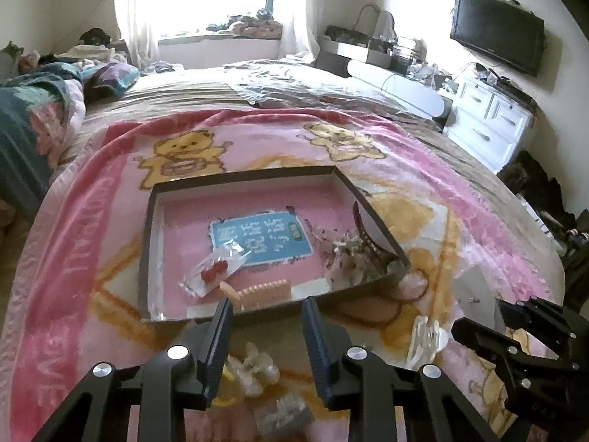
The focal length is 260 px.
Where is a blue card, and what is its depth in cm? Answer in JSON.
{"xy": [261, 237], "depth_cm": 33.1}
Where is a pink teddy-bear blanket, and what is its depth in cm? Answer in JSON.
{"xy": [59, 311], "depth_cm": 23.5}
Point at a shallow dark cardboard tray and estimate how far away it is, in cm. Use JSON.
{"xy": [146, 245], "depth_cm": 27.8}
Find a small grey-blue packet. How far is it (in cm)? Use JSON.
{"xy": [282, 411], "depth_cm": 18.9}
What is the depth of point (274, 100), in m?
0.69
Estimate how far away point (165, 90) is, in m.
0.88
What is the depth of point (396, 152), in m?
0.56
